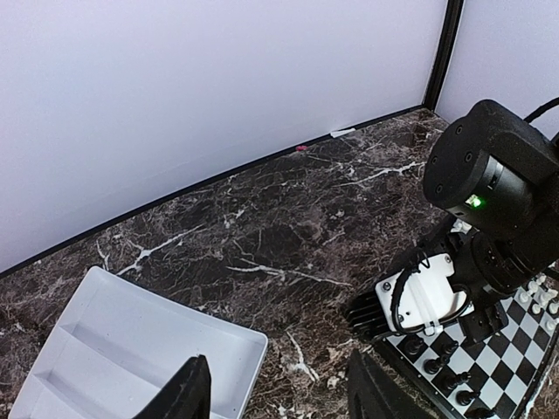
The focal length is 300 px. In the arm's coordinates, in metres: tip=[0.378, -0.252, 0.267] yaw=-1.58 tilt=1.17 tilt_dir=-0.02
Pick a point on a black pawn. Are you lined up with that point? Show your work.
Black pawn: pixel (431, 366)
Going straight down, the gripper lands at: (276, 416)
Gap right in the image ≈ 0.180 m
Gap up in the image ≈ 0.036 m
Image right, in the arm's axes = (cos(yaw), sin(yaw)) = (cos(-1.58), sin(-1.58)) = (-0.009, -1.000)
Image up, in the arm's axes = (-sin(yaw), cos(yaw)) = (1.000, -0.009)
Move = gap right × image right + gap up × image up = 0.180 × (-0.009, -1.000) + 0.036 × (1.000, -0.009) = (0.034, -0.180) m
New position = tip + move = (0.378, -0.252) + (0.034, -0.180) = (0.412, -0.432) m
Distance to move = √(0.034² + (-0.180)²) = 0.183 m
Lined up (within 0.02 m)? 0.183 ≥ 0.02, so no
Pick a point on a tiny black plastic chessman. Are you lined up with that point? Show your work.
Tiny black plastic chessman: pixel (452, 381)
Going straight down, the gripper lands at: (276, 416)
Gap right in the image ≈ 0.201 m
Gap up in the image ≈ 0.010 m
Image right, in the arm's axes = (cos(yaw), sin(yaw)) = (cos(-1.58), sin(-1.58)) = (-0.009, -1.000)
Image up, in the arm's axes = (-sin(yaw), cos(yaw)) = (1.000, -0.009)
Move = gap right × image right + gap up × image up = 0.201 × (-0.009, -1.000) + 0.010 × (1.000, -0.009) = (0.008, -0.201) m
New position = tip + move = (0.378, -0.252) + (0.008, -0.201) = (0.386, -0.453) m
Distance to move = √(0.008² + (-0.201)²) = 0.201 m
Lined up (within 0.02 m)? 0.201 ≥ 0.02, so no
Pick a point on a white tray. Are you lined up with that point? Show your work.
White tray: pixel (119, 340)
Going straight down, the gripper lands at: (276, 416)
Gap right in the image ≈ -0.203 m
Gap up in the image ≈ 0.078 m
Image right, in the arm's axes = (cos(yaw), sin(yaw)) = (cos(-1.58), sin(-1.58)) = (-0.009, -1.000)
Image up, in the arm's axes = (-sin(yaw), cos(yaw)) = (1.000, -0.009)
Move = gap right × image right + gap up × image up = -0.203 × (-0.009, -1.000) + 0.078 × (1.000, -0.009) = (0.080, 0.202) m
New position = tip + move = (0.378, -0.252) + (0.080, 0.202) = (0.458, -0.050) m
Distance to move = √(0.080² + 0.202²) = 0.217 m
Lined up (within 0.02 m)? 0.217 ≥ 0.02, so no
